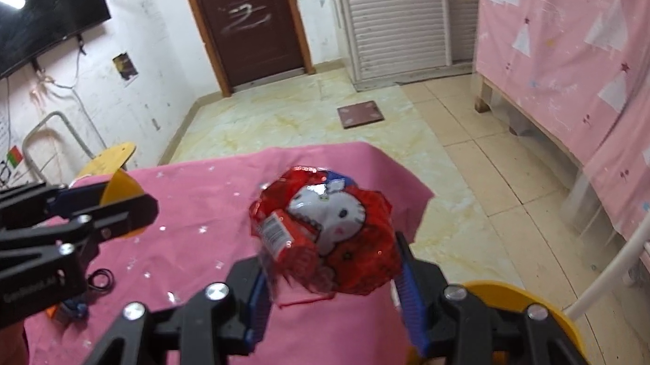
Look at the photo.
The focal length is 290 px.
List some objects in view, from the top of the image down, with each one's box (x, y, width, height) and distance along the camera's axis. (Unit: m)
- brown floor mat: [337, 101, 47, 28]; 1.790 m
- yellow stool: [77, 142, 60, 37]; 0.902 m

